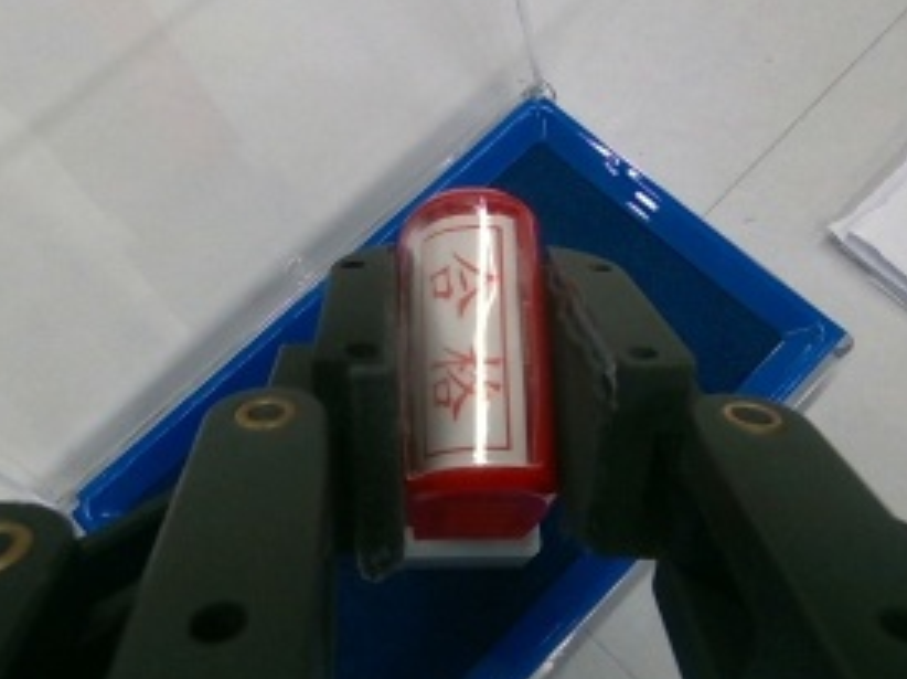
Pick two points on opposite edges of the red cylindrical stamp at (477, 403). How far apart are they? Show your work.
Real size ≈ 5.2 cm
Edges: (466, 189), (484, 537)
Size in pixels = √((484 − 466)² + (537 − 189)²) = 348 px
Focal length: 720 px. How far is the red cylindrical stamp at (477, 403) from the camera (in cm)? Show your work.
Depth = focal length × real size ÷ size in pixels = 720 × 5.2 ÷ 348 = 10.8 cm
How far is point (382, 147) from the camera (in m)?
0.178
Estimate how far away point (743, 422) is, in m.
0.080
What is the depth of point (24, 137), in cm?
18.6
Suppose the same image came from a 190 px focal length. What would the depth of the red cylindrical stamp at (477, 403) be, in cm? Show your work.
Depth = focal length × real size ÷ size in pixels = 190 × 5.2 ÷ 348 = 2.8 cm
